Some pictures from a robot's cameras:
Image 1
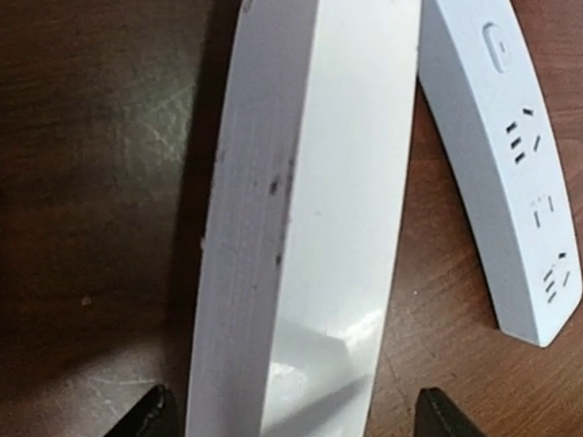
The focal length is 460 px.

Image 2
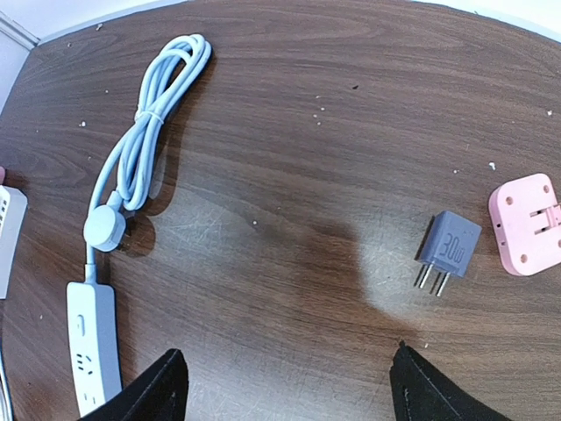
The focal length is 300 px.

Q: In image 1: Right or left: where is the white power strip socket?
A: right
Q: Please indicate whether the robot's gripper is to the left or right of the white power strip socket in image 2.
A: right
